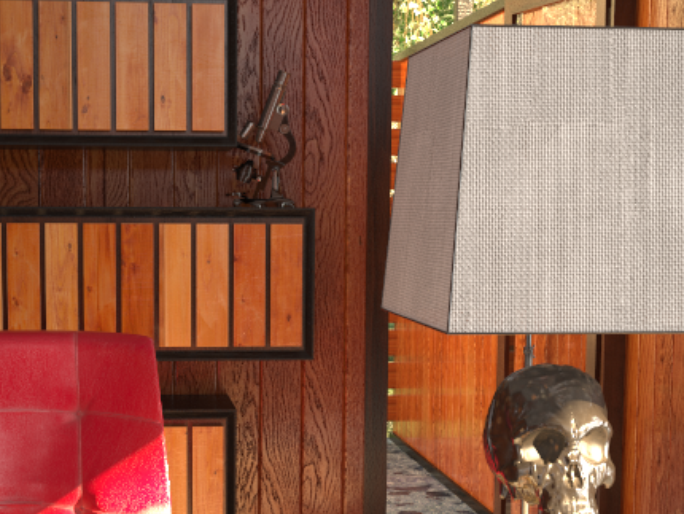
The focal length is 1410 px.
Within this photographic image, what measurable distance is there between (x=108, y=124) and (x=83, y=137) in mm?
76

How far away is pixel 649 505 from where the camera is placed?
385cm

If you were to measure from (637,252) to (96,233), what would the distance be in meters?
2.37

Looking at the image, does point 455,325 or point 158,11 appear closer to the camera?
point 455,325

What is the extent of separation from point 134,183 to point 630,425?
1541 mm

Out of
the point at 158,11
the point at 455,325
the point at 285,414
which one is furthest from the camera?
the point at 285,414

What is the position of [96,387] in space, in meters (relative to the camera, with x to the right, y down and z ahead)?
(-0.48, 0.26, 2.73)

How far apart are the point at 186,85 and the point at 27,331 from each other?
38.4 inches

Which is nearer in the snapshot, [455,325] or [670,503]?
[455,325]

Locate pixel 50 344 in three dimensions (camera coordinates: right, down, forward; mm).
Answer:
(-577, 173, 2759)

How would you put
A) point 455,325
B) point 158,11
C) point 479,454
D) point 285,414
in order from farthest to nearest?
point 479,454 > point 285,414 > point 158,11 > point 455,325

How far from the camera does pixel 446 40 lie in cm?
138

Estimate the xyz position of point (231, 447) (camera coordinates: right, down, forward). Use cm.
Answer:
(-28, 49, 359)

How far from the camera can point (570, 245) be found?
1285 millimetres

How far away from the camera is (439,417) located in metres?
6.31

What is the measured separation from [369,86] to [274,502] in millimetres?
1179

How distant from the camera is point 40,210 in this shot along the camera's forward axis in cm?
349

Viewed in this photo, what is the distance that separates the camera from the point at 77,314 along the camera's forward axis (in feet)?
11.5

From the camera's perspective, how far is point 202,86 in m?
3.53

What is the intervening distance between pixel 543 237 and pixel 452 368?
15.9ft

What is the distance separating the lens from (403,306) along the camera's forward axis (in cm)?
146

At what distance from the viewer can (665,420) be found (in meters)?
3.75

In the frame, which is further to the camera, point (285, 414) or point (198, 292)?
point (285, 414)
